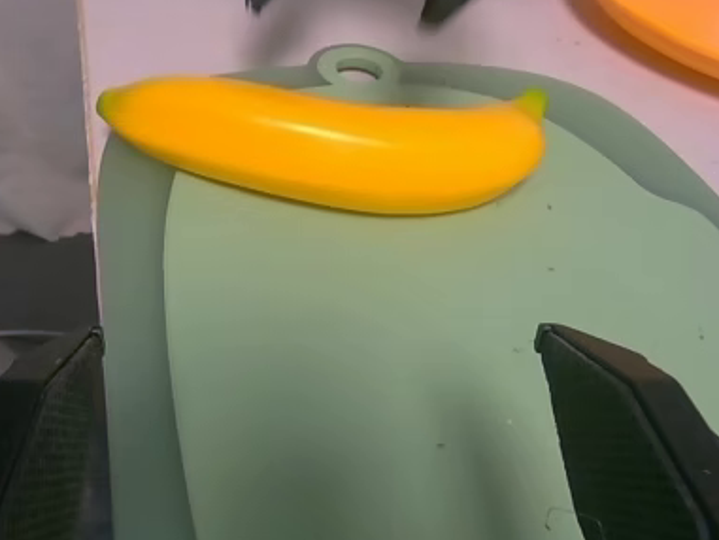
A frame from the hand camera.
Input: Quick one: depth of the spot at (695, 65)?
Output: 34.8 centimetres
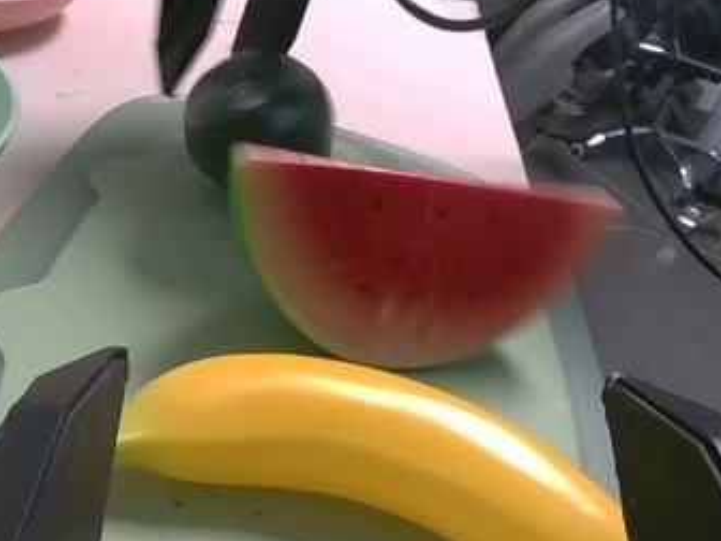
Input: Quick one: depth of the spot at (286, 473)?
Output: 20.7 centimetres
